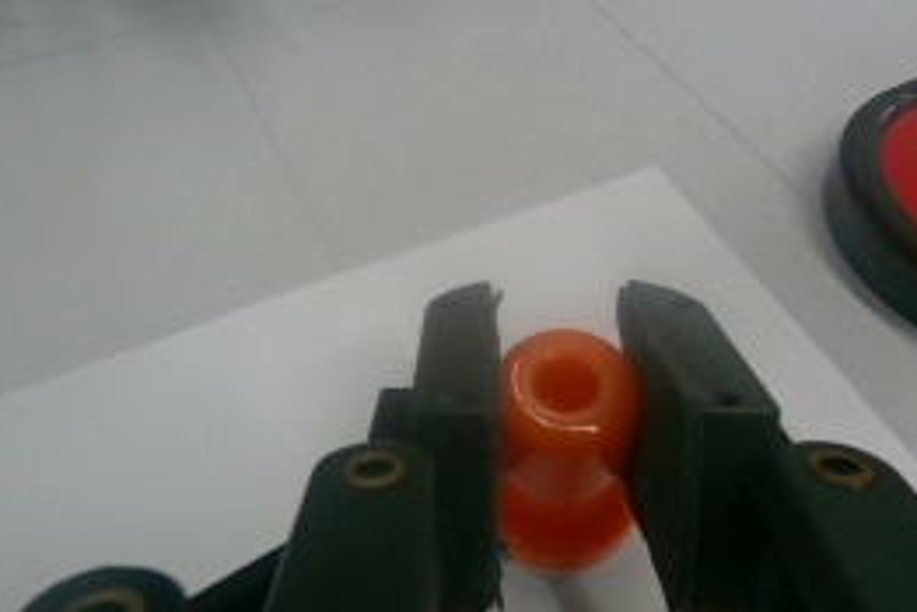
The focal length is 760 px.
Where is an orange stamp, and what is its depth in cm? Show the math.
Position in the image: (561, 449)
Endpoints: (565, 572), (572, 331)
Size in pixels = √((572 − 565)² + (572 − 331)²) = 241 px
Physical size ≈ 3.0 cm
Distance = focal length × physical size / size in pixels = 760 × 3.0 / 241 = 9.5 cm
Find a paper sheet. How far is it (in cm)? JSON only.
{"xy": [190, 414], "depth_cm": 12.5}
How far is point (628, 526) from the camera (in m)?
0.094
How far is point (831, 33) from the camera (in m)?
0.191
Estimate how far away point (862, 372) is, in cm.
12.9
